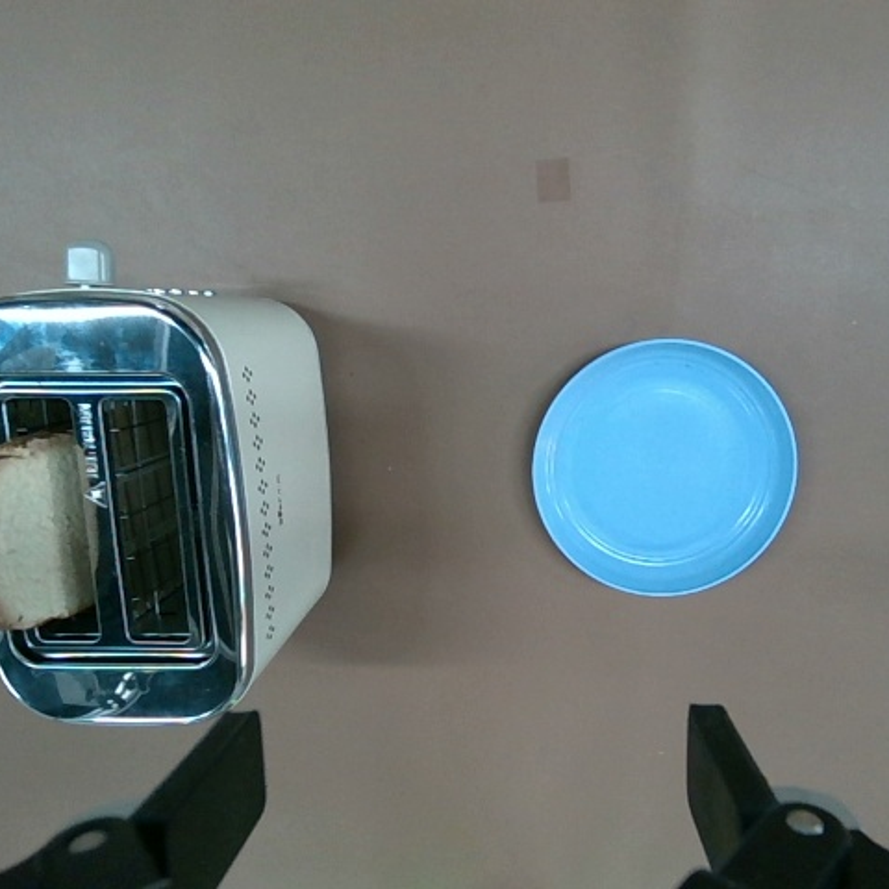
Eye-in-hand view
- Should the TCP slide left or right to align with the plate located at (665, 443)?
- right
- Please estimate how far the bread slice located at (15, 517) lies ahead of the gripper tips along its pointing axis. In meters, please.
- roughly 0.203 m
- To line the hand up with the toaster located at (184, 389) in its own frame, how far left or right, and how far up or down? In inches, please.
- left by 6.7 in / up by 3.0 in
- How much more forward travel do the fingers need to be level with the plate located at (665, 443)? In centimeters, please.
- roughly 39.1 cm
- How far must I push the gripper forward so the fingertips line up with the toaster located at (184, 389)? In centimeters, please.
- roughly 21.7 cm
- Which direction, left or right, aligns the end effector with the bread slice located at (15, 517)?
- left
